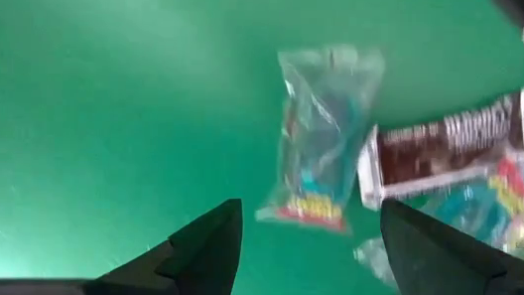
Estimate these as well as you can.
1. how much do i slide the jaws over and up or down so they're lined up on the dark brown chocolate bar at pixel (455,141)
right by 5.9 centimetres and up by 1.7 centimetres
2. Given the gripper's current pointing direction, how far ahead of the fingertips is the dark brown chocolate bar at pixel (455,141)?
approx. 3.1 centimetres
